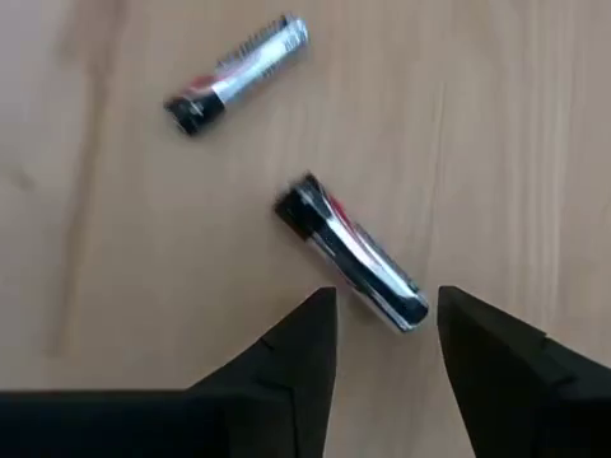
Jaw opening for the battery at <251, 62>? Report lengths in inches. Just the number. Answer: 0.4
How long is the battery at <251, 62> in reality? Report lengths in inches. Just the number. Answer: 1.8
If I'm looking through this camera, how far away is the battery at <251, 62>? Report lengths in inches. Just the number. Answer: 4.5
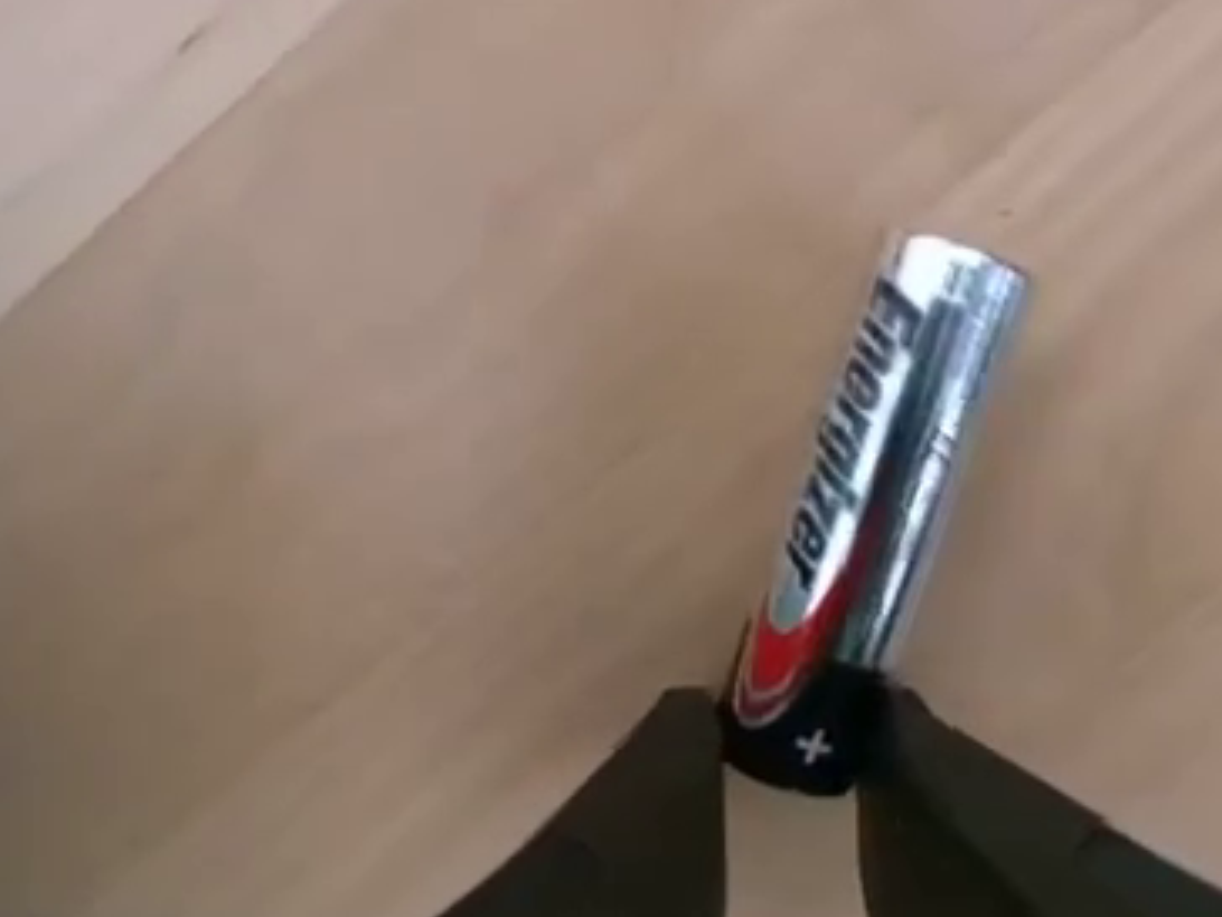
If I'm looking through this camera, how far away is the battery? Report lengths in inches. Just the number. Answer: 3.2
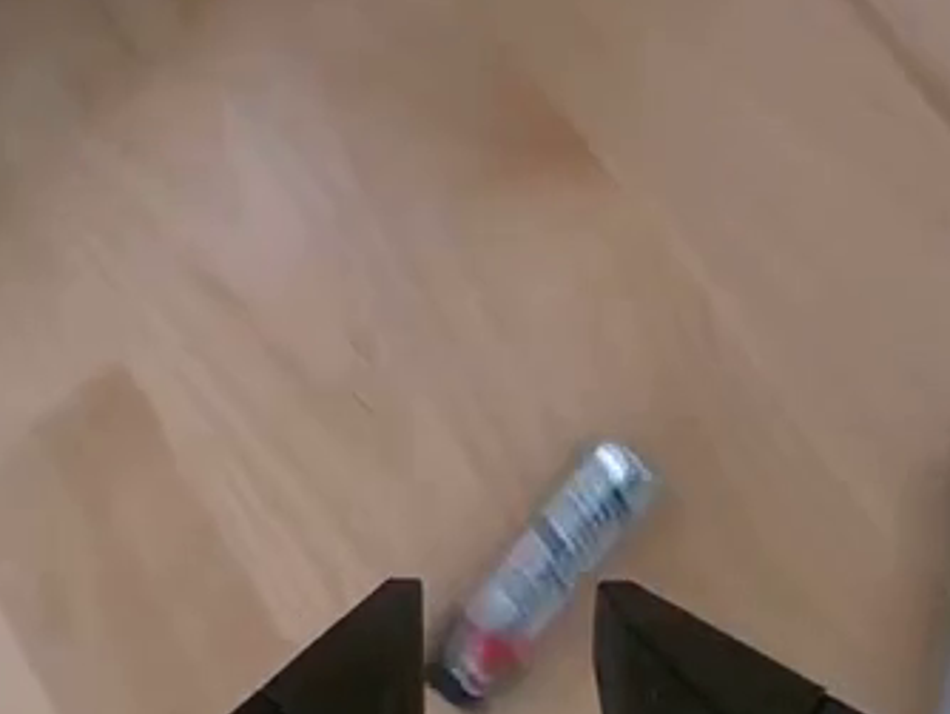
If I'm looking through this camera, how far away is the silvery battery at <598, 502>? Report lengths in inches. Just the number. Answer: 5.8
